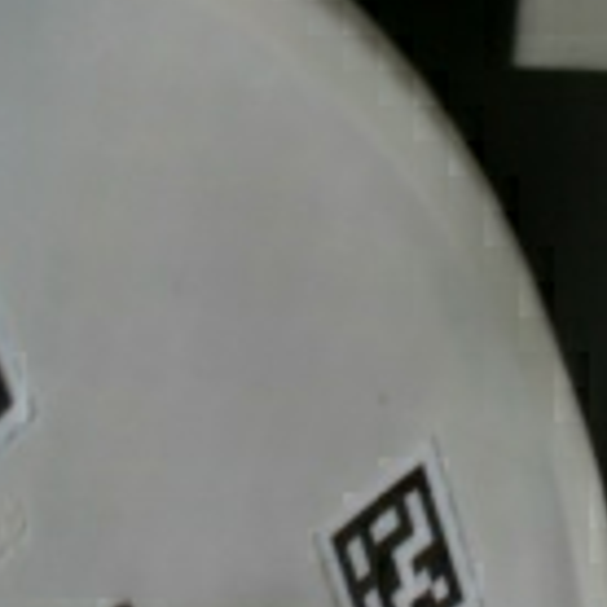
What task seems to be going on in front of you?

unclear from this view

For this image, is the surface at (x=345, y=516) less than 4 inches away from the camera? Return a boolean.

false

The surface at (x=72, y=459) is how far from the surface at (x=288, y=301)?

1.7 inches

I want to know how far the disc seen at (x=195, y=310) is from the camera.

4.9 inches

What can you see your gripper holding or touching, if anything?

nothing that can be seen

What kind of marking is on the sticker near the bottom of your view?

a black-and-white blocky square pattern

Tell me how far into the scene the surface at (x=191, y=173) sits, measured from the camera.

4.7 inches

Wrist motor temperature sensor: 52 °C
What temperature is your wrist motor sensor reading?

My wrist motor sensor reads 52 °C.

